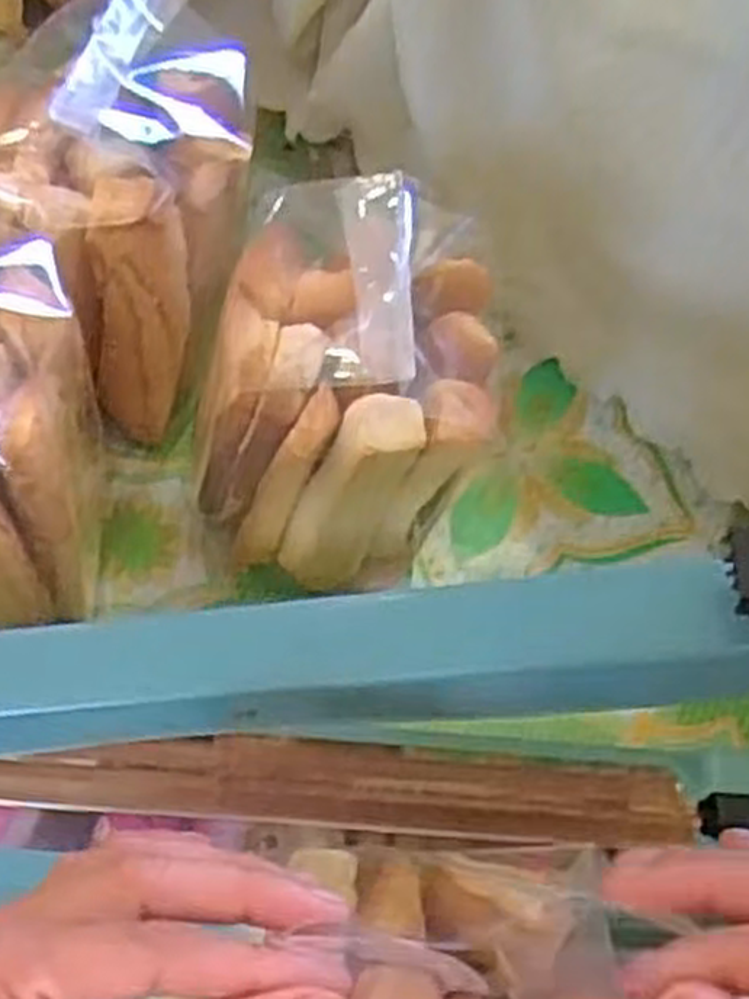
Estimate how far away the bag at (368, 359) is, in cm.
49.7
